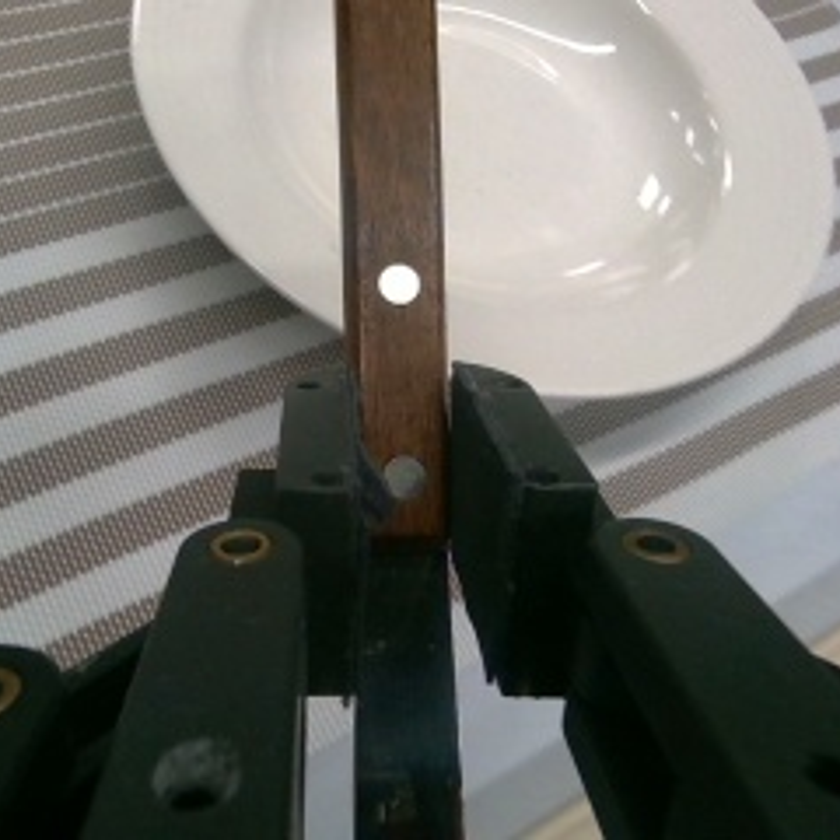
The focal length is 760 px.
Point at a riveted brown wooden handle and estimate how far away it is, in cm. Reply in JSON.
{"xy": [404, 166], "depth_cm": 10.3}
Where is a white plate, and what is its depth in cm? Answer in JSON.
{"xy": [638, 159], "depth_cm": 25.2}
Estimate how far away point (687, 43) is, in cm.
25.5
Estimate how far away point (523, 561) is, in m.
0.08
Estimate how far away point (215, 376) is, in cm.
20.5
